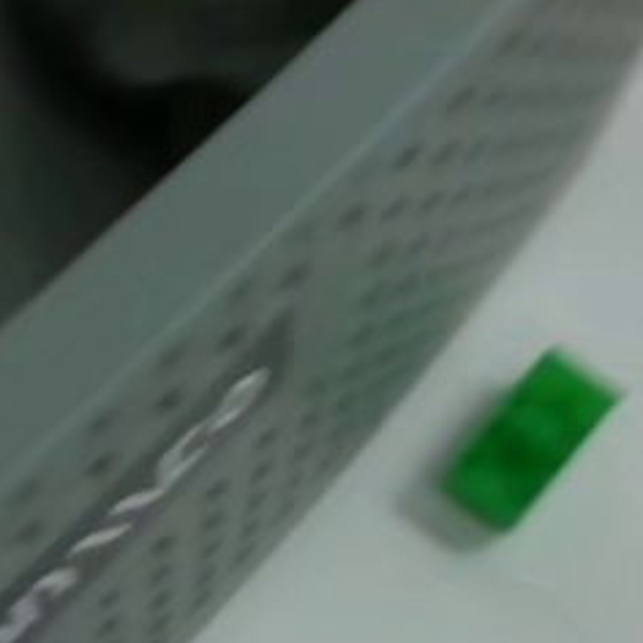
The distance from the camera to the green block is 30 centimetres.
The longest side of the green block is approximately 3 centimetres.
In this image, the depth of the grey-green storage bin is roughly 20 centimetres.
